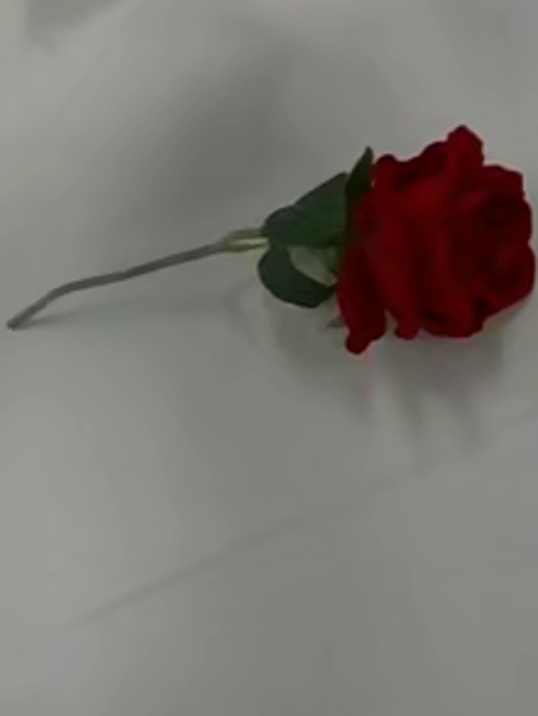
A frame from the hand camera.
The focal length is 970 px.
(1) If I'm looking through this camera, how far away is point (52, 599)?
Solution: 447mm
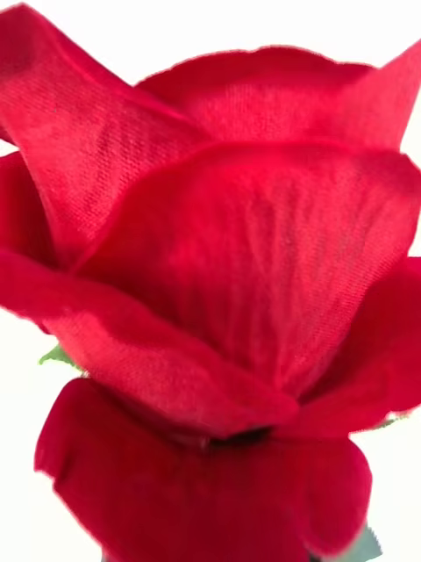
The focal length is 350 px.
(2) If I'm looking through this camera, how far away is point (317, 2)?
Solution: 77mm
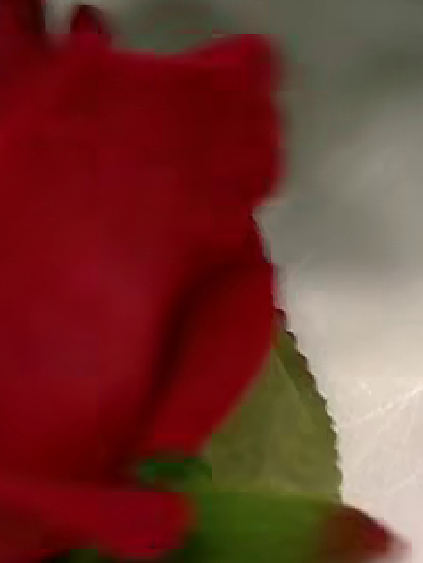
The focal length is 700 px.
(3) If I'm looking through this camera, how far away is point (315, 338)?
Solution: 112mm
